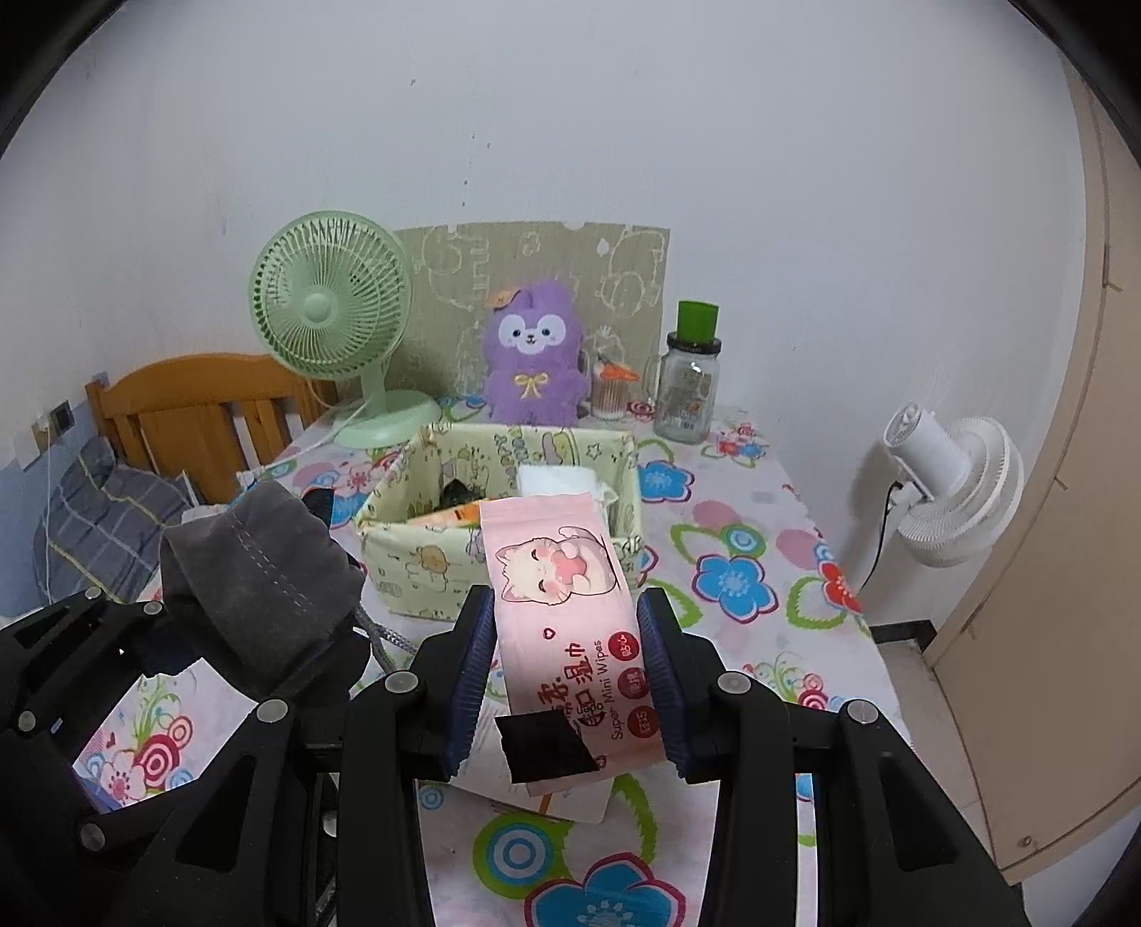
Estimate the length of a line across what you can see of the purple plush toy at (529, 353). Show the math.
Actual size ≈ 13.0 cm
Endpoints: (484, 354), (578, 352)
Size in pixels = √((578 - 484)² + (354 - 352)²) = 94 px
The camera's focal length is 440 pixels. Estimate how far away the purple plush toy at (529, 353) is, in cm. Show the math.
Distance = focal length × actual size / size in pixels = 440 × 13.0 / 94 = 60.9 cm
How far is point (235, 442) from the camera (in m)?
0.766
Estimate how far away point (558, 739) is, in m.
0.094
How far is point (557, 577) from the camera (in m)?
0.124
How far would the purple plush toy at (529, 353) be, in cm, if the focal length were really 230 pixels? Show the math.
Distance = focal length × actual size / size in pixels = 230 × 13.0 / 94 = 31.8 cm
